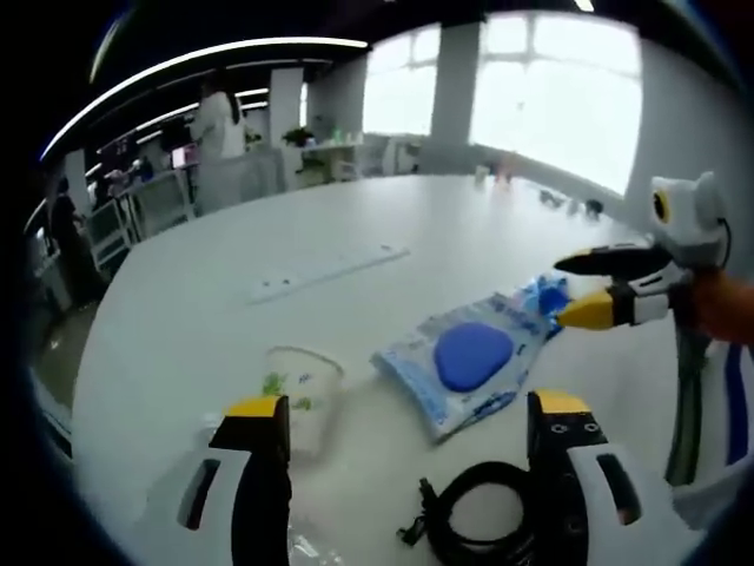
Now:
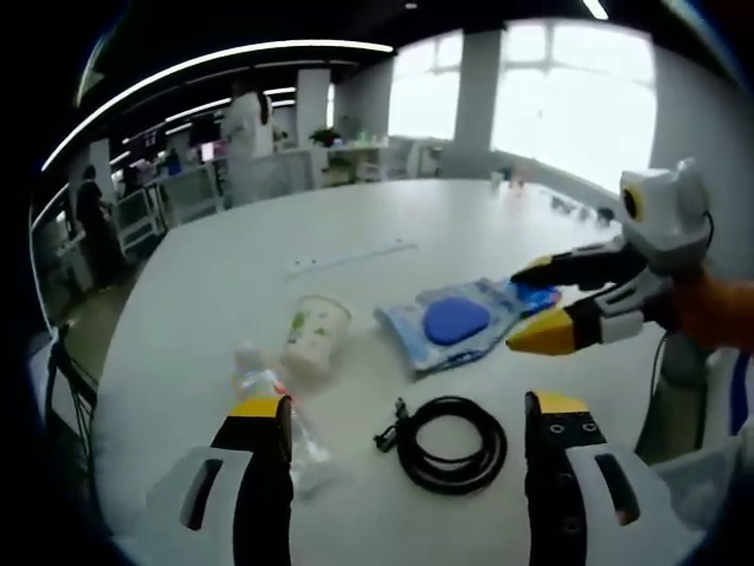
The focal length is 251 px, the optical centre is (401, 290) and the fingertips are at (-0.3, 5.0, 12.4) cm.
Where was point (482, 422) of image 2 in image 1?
[520, 485]
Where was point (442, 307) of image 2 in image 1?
[455, 338]
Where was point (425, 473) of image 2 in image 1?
[463, 559]
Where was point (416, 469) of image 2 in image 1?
[451, 556]
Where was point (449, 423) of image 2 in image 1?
[483, 495]
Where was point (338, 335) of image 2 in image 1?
[329, 399]
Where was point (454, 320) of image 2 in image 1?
[472, 355]
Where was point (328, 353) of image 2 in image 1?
[318, 430]
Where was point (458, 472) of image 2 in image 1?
[502, 550]
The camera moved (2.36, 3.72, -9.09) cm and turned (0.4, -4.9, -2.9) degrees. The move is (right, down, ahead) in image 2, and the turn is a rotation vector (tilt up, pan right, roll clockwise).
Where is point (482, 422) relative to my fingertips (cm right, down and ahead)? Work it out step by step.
In image 1: (520, 485)
Lens distortion: too large to triangulate
Depth by eye ≈ 23.2 cm
Right of the camera ≈ 8.7 cm
Down from the camera ≈ 14.1 cm
From the fingertips = (right, down, depth) - fingertips = (8.7, 14.1, 23.2) - (-0.3, 5.0, 12.4) = (9.0, 9.1, 10.8) cm
Between the fingers? no
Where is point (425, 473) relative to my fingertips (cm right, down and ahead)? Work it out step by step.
In image 1: (463, 559)
Lens distortion: too large to triangulate
Depth by eye ≈ 18.4 cm
Right of the camera ≈ 2.2 cm
Down from the camera ≈ 16.6 cm
From the fingertips = (right, down, depth) - fingertips = (2.2, 16.6, 18.4) - (-0.3, 5.0, 12.4) = (2.5, 11.6, 6.0) cm
Between the fingers? no
